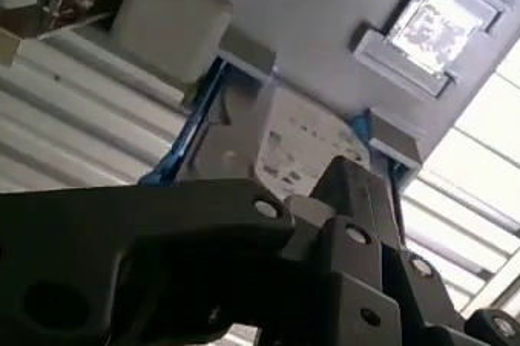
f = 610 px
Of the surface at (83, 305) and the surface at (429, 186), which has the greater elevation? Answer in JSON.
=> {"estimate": "surface at (83, 305)"}
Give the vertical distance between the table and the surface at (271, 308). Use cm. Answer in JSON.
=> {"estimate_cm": 25.1}
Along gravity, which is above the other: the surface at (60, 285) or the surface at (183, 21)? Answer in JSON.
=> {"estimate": "surface at (60, 285)"}
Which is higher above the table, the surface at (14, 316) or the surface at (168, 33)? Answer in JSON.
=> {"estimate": "surface at (14, 316)"}
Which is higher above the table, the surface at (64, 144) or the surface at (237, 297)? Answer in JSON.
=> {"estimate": "surface at (237, 297)"}
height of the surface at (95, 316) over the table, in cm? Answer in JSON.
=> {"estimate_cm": 28.1}
